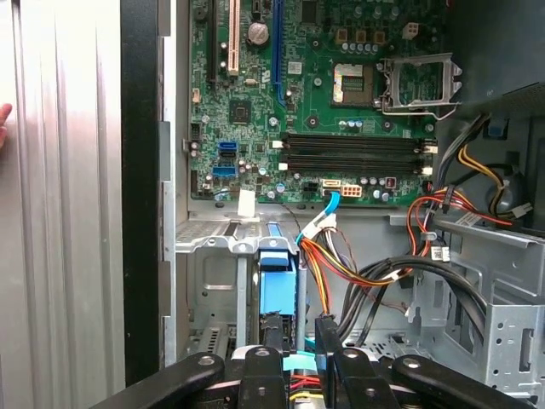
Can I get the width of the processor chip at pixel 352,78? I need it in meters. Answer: roughly 0.039 m
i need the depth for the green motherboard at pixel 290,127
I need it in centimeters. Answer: roughly 33.3 cm
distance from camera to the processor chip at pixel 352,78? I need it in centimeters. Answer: roughly 33.1 cm
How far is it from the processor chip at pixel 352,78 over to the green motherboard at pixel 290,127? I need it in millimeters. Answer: roughly 78 mm
